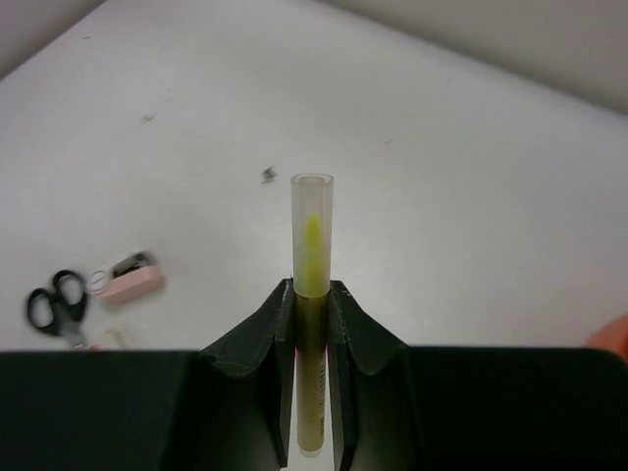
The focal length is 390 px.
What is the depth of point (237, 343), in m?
0.08
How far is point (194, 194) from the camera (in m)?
0.42
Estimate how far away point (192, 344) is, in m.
0.34
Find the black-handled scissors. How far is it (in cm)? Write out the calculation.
Pixel: (69, 314)
Opposite edges: (56, 335), (57, 272)
Size in pixels = √((57 − 56)² + (335 − 272)²) = 63 px
Actual size ≈ 6.7 cm
Distance from the camera = focal length × actual size ÷ size in pixels = 390 × 6.7 ÷ 63 = 41.5 cm
